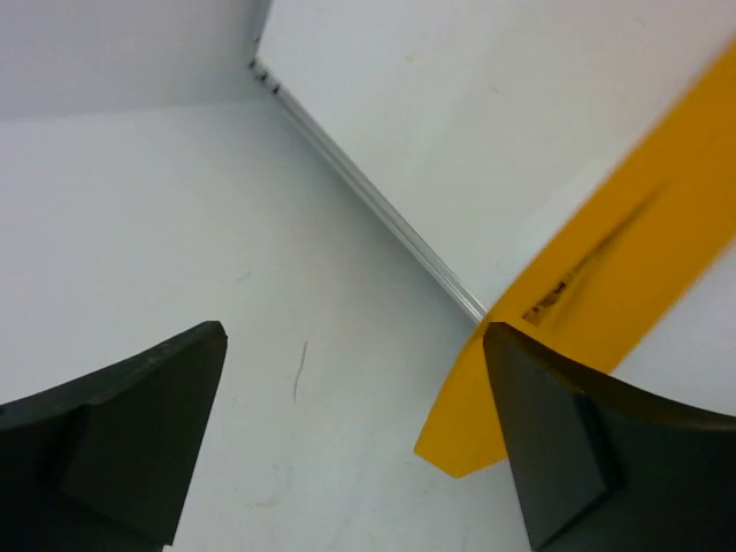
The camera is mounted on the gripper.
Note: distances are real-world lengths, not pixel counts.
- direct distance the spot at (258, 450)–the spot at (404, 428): 163 millimetres
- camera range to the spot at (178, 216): 550 millimetres
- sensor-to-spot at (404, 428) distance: 500 millimetres
